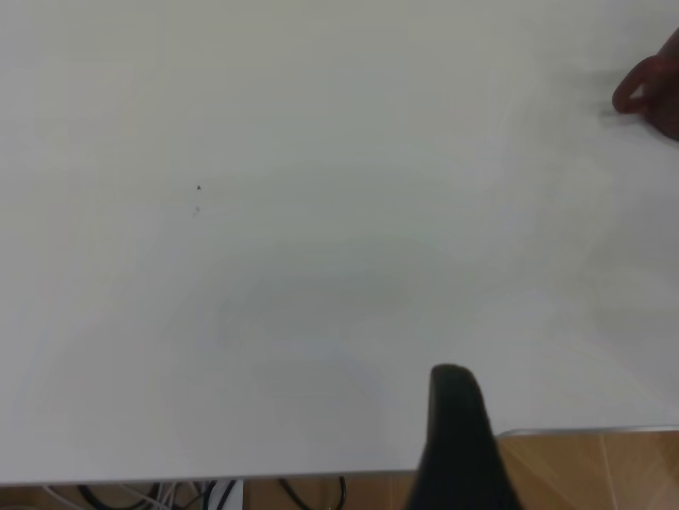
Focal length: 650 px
<question>Find the distance between the spot at [606, 159] and the camera. Use a full sentence.</question>
<answer>The distance between the lens and the spot at [606, 159] is 55.3 centimeters.</answer>
<question>between the spot at [519, 123] and the spot at [554, 354] which is further from camera
Use a full sentence.</question>
<answer>Of the spot at [519, 123] and the spot at [554, 354], the one sitting further away is the spot at [519, 123].</answer>
<question>Of the two, the spot at [655, 489] and the spot at [108, 145], which one is farther back? Use a full sentence.</question>
<answer>Of the spot at [655, 489] and the spot at [108, 145], the one with the larger depth is the spot at [655, 489].</answer>
<question>What's the distance from my viewpoint to the spot at [390, 152]? Use a full sentence.</question>
<answer>In camera coordinates, the spot at [390, 152] has a depth of 56.0 centimeters.</answer>
